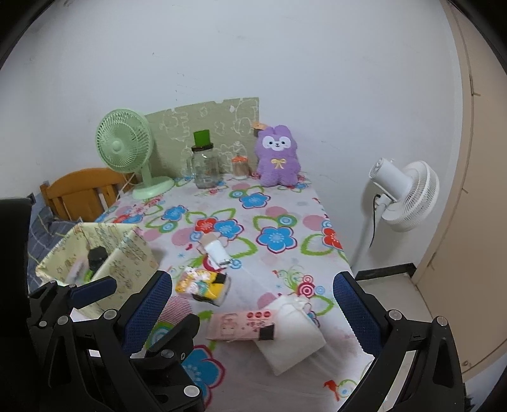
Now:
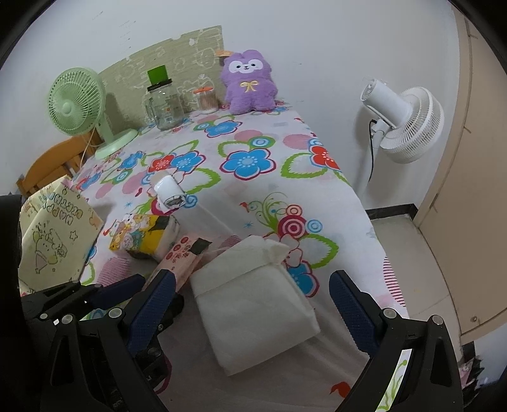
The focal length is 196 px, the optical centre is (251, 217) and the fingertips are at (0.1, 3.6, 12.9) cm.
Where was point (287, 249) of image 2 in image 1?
[303, 303]
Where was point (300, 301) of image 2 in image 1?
[314, 328]
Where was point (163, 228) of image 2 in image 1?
[222, 282]
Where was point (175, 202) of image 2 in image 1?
[225, 263]
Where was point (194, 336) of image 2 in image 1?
[241, 351]
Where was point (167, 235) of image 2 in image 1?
[225, 287]
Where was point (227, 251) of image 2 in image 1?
[271, 303]
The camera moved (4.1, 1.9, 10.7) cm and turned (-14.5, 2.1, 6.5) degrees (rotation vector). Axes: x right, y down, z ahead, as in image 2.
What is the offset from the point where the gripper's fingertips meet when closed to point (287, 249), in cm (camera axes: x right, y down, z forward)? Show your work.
Same point in image 1: (303, 303)
Lens distortion: too large to triangulate
Depth ≈ 14.6 cm
Right of the camera = (x - centre x) × depth / focal length = (287 - 251) × 14.6 / 196 = 2.7 cm
Down from the camera = (y - centre y) × depth / focal length = (249 - 217) × 14.6 / 196 = 2.4 cm
From the fingertips = (right, down, depth) - fingertips = (2.7, 2.4, 14.6) - (0.1, 3.6, 12.9) = (2.6, -1.2, 1.7) cm
Would the fingertips close on that exact spot? no
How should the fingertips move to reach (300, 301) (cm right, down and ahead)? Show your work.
Same point in image 1: (314, 328)
Lens distortion: too large to triangulate
Depth ≈ 11.4 cm
Right of the camera ≈ 3.1 cm
Down from the camera ≈ 5.4 cm
From the fingertips = (right, down, depth) - fingertips = (3.1, 5.4, 11.4) - (0.1, 3.6, 12.9) = (3.0, 1.8, -1.5) cm
Would the fingertips close on that exact spot? maybe
